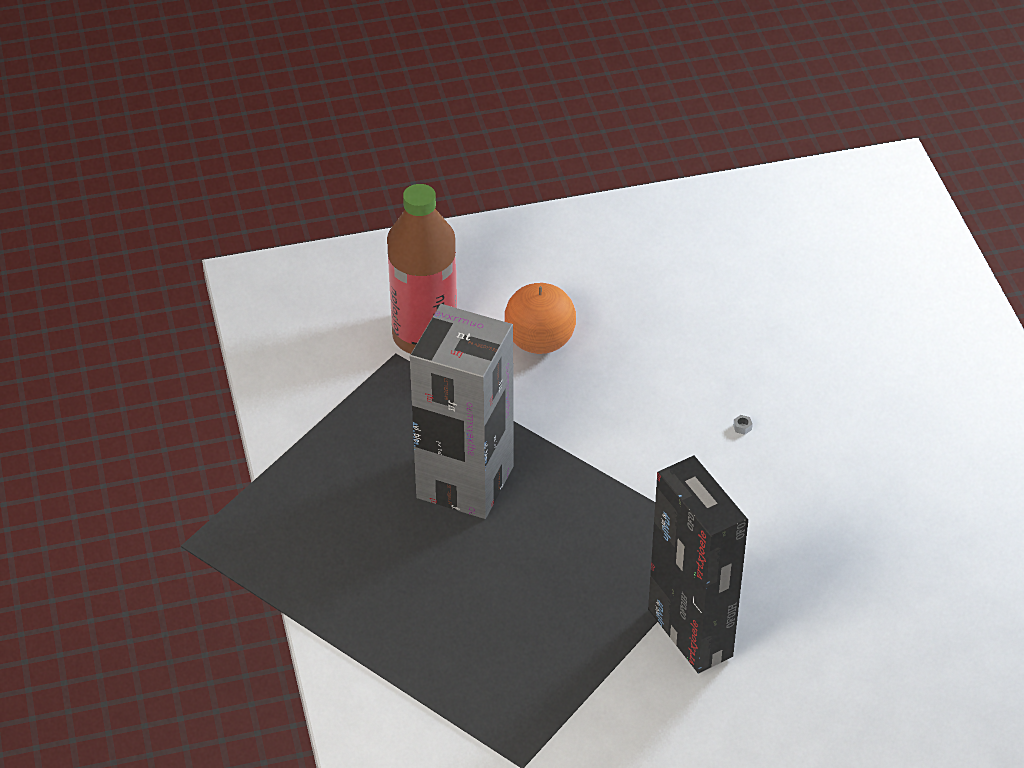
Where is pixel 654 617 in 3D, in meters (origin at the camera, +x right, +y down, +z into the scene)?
(0.126, 0.206, 2.089)

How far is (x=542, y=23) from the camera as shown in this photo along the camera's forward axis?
3.846 meters

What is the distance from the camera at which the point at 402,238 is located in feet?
7.270

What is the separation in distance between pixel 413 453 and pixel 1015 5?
2.010m

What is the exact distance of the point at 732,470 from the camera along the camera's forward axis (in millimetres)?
2210

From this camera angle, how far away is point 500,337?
205.9cm

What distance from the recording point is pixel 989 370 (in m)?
2.297

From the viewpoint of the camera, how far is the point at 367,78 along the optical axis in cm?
375.2

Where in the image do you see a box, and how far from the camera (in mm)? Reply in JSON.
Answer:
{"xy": [696, 563], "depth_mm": 1959}

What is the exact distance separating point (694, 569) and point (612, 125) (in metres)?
1.795

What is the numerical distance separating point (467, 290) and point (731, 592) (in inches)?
20.58

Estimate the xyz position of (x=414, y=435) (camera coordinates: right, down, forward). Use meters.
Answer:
(-0.087, 0.046, 2.120)

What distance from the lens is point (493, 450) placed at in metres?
2.125

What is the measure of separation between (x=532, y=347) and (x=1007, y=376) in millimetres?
460

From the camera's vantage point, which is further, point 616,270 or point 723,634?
point 616,270

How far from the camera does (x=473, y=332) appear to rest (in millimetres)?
2063

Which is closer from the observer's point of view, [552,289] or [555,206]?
[552,289]

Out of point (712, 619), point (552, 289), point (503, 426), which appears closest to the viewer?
point (712, 619)
